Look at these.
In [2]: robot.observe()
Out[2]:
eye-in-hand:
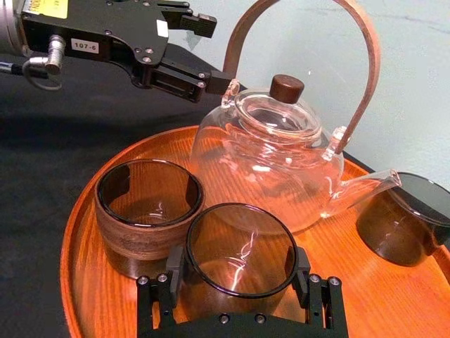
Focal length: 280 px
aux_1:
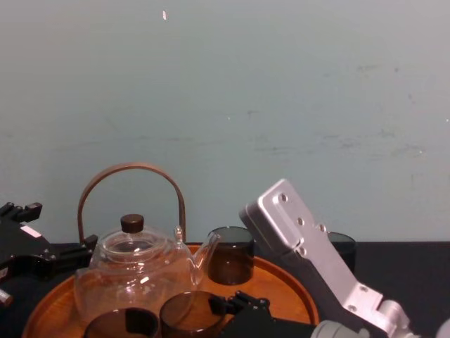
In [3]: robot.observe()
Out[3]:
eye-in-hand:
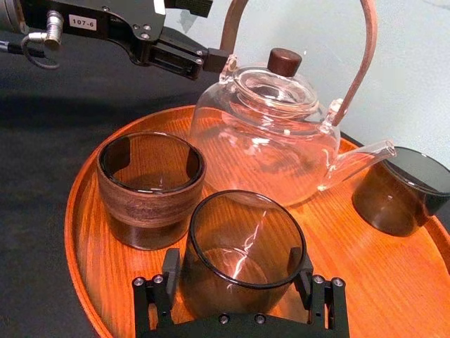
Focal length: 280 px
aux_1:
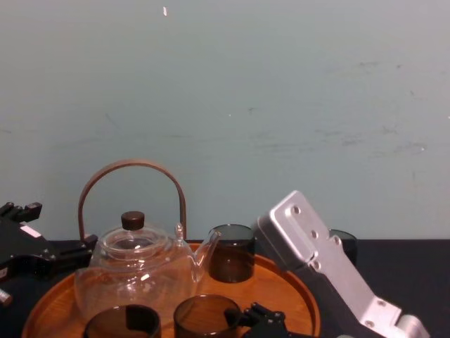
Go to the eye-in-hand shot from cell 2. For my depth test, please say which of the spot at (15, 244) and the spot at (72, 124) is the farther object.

That's the spot at (72, 124).

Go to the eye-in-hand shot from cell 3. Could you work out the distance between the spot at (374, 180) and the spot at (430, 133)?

Close to 166 mm.

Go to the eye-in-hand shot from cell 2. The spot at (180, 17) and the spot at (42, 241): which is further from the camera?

The spot at (180, 17), I'd say.

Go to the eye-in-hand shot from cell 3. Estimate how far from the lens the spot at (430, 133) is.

It's roughly 353 mm from the lens.

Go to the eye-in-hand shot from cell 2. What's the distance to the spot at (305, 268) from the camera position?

Close to 162 mm.

